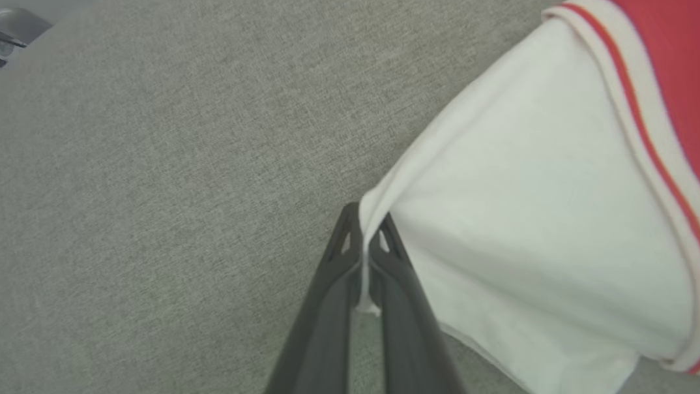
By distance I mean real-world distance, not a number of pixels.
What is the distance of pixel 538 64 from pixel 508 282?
90mm

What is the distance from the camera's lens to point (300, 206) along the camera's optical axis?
13.9 cm

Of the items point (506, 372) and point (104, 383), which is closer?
point (506, 372)

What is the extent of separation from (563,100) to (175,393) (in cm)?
21.0

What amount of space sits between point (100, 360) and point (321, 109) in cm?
16.0

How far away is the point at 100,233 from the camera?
15.6 centimetres

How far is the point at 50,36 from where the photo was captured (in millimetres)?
190

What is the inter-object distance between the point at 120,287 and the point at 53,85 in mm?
129

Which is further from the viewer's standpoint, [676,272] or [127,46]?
[127,46]

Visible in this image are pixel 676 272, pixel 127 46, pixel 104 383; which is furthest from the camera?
pixel 127 46

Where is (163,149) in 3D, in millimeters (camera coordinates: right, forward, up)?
(-91, 154, 24)

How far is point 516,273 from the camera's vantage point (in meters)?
0.120

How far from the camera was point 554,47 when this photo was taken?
127mm

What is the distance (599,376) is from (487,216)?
0.253 ft

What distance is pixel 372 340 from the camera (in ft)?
0.425

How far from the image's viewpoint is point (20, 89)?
0.611 ft

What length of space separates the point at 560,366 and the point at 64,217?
0.242 metres

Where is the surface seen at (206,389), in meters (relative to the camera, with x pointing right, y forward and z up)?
(-0.063, 0.139, -0.084)

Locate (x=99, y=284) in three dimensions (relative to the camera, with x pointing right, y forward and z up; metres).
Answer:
(-0.122, 0.153, -0.043)

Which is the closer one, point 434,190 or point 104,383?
point 434,190

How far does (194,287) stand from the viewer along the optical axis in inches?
5.65

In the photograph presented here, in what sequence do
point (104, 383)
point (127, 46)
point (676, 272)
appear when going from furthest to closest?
point (127, 46) → point (104, 383) → point (676, 272)

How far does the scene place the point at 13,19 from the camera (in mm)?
370
